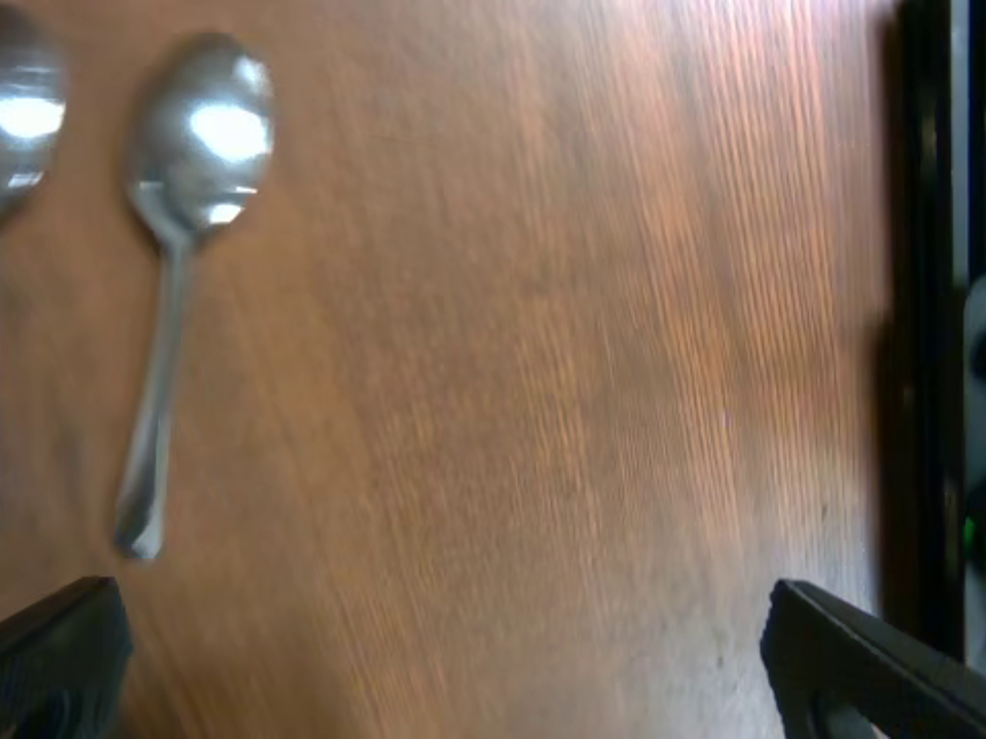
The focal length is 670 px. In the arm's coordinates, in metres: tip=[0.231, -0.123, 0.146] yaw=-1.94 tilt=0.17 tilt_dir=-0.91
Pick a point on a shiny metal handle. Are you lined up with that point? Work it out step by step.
Shiny metal handle: at (140, 524)
Going straight down, the gripper lands at: (402, 343)
Error right in the image ~ -0.101 m
Error up in the image ~ -0.070 m
Image right, in the arm's axes = (cos(yaw), sin(yaw)) = (cos(-1.94), sin(-1.94)) = (-0.361, -0.933)
Image up, in the arm's axes = (-sin(yaw), cos(yaw)) = (0.933, -0.361)
Move = error right * image right + error up * image up = -0.101 * (-0.361, -0.933) + (-0.070) * (0.933, -0.361) = (-0.029, 0.120) m
New position = tip + move = (0.231, -0.123) + (-0.029, 0.120) = (0.202, -0.003) m
Distance to move = sqrt((-0.029)**2 + 0.120**2) = 0.123 m
Lined up (within 0.02 m)? 0.123 >= 0.02, so no
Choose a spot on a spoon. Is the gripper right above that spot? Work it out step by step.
Spoon: at (204, 136)
Going straight down, the gripper lands at: (402, 343)
Error right in the image ~ -0.064 m
Error up in the image ~ 0.072 m
Image right, in the arm's axes = (cos(yaw), sin(yaw)) = (cos(-1.94), sin(-1.94)) = (-0.361, -0.933)
Image up, in the arm's axes = (-sin(yaw), cos(yaw)) = (0.933, -0.361)
Move = error right * image right + error up * image up = -0.064 * (-0.361, -0.933) + 0.072 * (0.933, -0.361) = (0.090, 0.034) m
New position = tip + move = (0.231, -0.123) + (0.090, 0.034) = (0.321, -0.089) m
Distance to move = sqrt(0.090**2 + 0.034**2) = 0.096 m
Lined up (within 0.02 m)? 0.096 >= 0.02, so no
